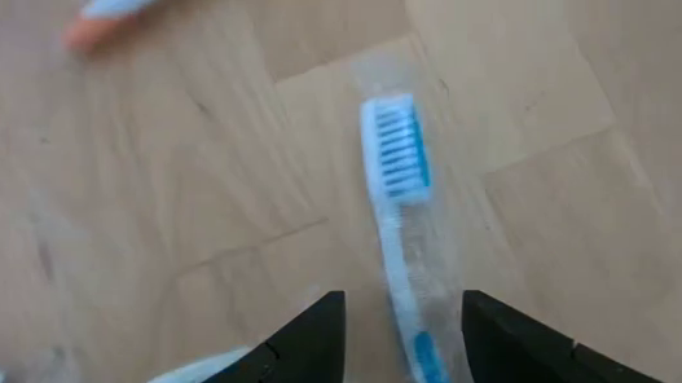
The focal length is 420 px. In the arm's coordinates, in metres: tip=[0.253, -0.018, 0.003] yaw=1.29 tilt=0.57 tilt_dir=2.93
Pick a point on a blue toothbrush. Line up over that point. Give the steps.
Blue toothbrush: pixel (395, 247)
Where the gripper would land: (402, 306)
Error right in the picture ≈ -0.003 m
Error up in the picture ≈ 0.016 m
Picture right, in the arm's axes = (cos(yaw), sin(yaw)) = (cos(1.29), sin(1.29)) = (0.277, 0.961)
Picture up, in the arm's axes = (-sin(yaw), cos(yaw)) = (-0.961, 0.277)
Move = error right · picture right + error up · picture up = -0.003 · (0.277, 0.961) + 0.016 · (-0.961, 0.277) = (-0.016, 0.002) m
Goal = tip + move = (0.253, -0.018) + (-0.016, 0.002) = (0.237, -0.016) m
Distance to move = √((-0.016)² + 0.002²) = 0.016 m
Lined up already (within 0.02 m)? 0.016 < 0.02, so yes
